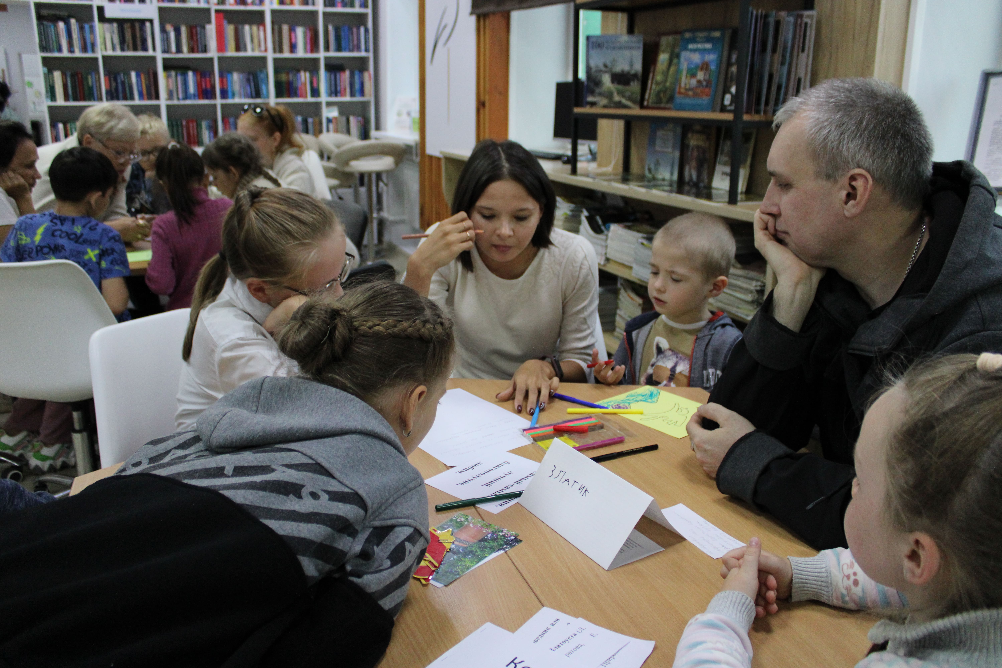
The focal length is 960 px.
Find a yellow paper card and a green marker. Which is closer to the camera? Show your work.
Yellow paper card: at (656, 409), depth ~ 180.3 cm
Green marker: at (476, 501), depth ~ 144.0 cm
Depths: 144.0 < 180.3
Closer: green marker
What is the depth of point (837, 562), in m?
1.266
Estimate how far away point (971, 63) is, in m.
2.361
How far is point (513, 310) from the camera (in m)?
2.213
